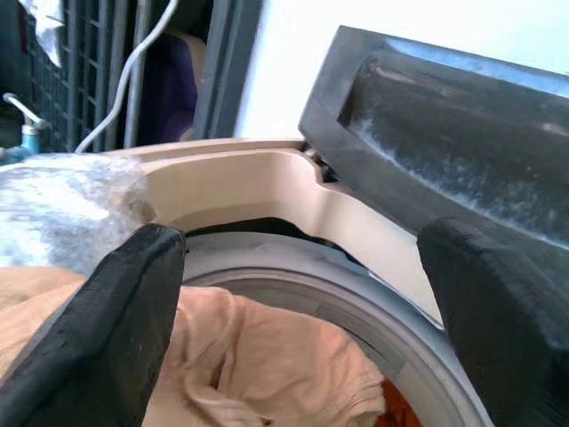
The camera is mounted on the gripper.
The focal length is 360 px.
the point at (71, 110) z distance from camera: 1.14m
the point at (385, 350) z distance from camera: 0.43m
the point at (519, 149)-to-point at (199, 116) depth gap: 0.49m
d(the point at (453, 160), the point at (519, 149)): 0.06m
